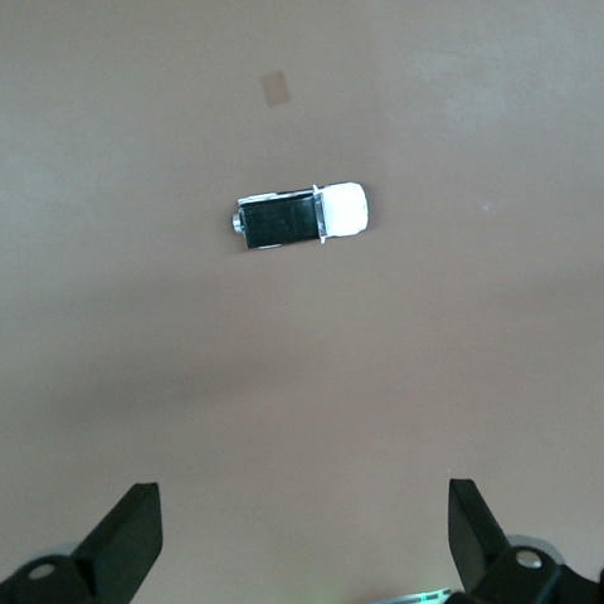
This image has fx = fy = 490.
Q1. I want to know the distance between the gripper fingertips and the toy car near 332,210. (Unit: m) A rough figure will do. Leave out the unit.
A1. 0.36

